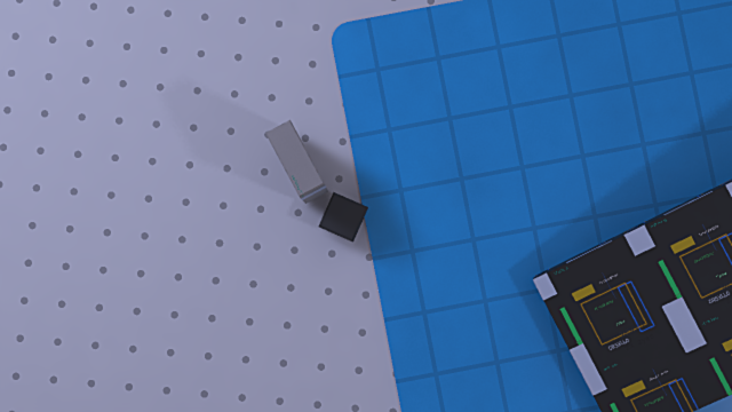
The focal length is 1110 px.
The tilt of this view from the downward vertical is 3°.
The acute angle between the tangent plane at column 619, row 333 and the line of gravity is 75°.
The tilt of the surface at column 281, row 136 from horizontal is 0°.
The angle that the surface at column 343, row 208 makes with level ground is 0°.
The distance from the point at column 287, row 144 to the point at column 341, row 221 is 7 cm.
